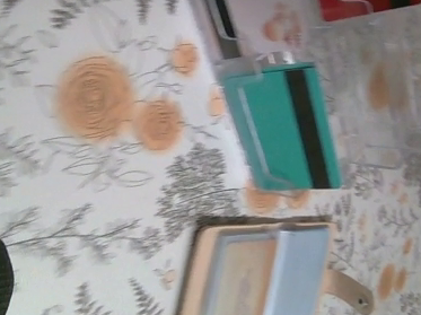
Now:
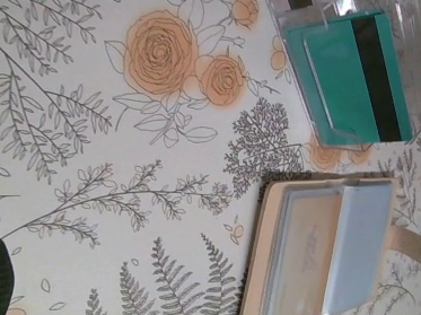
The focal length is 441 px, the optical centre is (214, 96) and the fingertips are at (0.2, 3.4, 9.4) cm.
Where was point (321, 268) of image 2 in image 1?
[254, 314]
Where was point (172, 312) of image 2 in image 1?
out of view
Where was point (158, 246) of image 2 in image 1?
[83, 292]
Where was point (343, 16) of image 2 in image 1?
[277, 67]
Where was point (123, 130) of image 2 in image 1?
[52, 173]
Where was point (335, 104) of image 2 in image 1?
[270, 150]
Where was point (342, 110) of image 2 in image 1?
[276, 156]
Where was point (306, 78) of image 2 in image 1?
[242, 125]
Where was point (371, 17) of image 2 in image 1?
[302, 70]
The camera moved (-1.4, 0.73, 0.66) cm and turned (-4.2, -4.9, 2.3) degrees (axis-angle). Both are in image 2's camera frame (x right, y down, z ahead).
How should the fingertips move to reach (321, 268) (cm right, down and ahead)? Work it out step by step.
Match in image 1: (254, 314)
Lens distortion: small
Corrected for the turn = (254, 314) rotated by (4.2, 4.9, -2.3) degrees = (298, 275)
Shift in x = 298 − 321 = -23 px
Pixels from centre = 298 − 214 = 84 px
Depth = (focal length × move right − pixels from centre × move ahead) / shift = (441 × (-1.4) − 84 × 0.66) / (-23) = (-617.4 − 55.44) / (-23) = -672.84 / (-23) = 29.3 cm
Right of the camera = (x − centre x) × depth / focal length = (321 − 214) × 29.3 / 441 = 7.1 cm
Down from the camera = (y − centre y) × depth / focal length = (268 − 96) × 29.3 / 441 = 11.4 cm
Offset = (right, down, depth) − fingertips = (7.1, 11.4, 29.3) − (0.2, 3.4, 9.4) = (6.9, 8.0, 19.9) cm
Would the fingertips close on that exact spot? no
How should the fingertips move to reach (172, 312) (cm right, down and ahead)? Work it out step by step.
Match in image 1: out of view, so can't triangulate
Estimated depth ≈ 23.2 cm
Right of the camera = (x − centre x) × depth / focal length = (172 − 214) × 23.2 / 441 = -2.2 cm
Down from the camera = (y − centre y) × depth / focal length = (312 − 96) × 23.2 / 441 = 11.4 cm
Offset = (right, down, depth) − fingertips = (-2.2, 11.4, 23.2) − (0.2, 3.4, 9.4) = (-2.4, 8.0, 13.8) cm
Would the fingertips close on that exact spot? no
